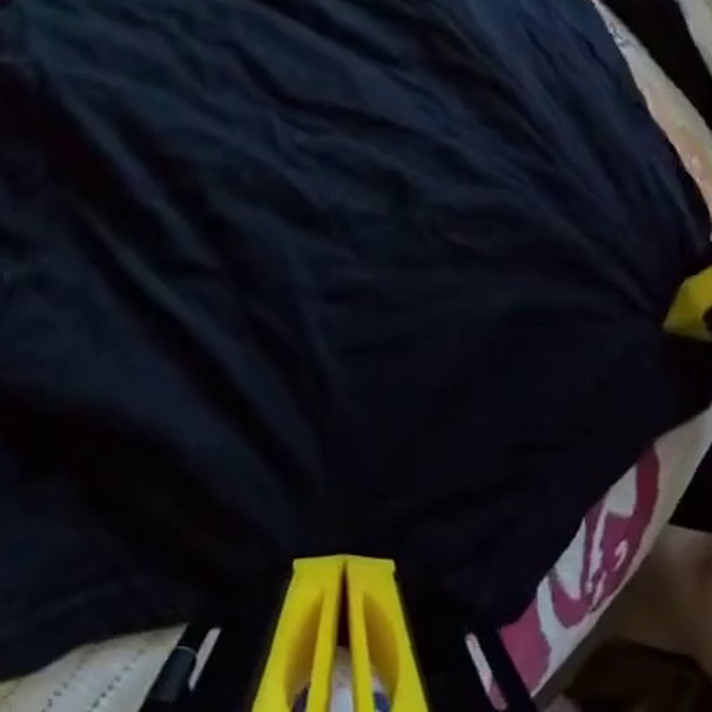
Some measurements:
The distance from the camera to the spot at pixel x=218, y=702 is 0.065 m.
The distance from the camera to the spot at pixel x=639, y=490 is 0.225 m.
The distance from the camera to the spot at pixel x=178, y=606 is 0.126 m.
The distance from the camera to the spot at pixel x=47, y=242 is 0.140 m.
The distance from the camera to the spot at pixel x=620, y=204 is 0.258 m.
The distance from the camera to the spot at pixel x=244, y=174 is 0.164 m.
Relative to the camera, the spot at pixel x=37, y=615 sits at a depth of 0.107 m.
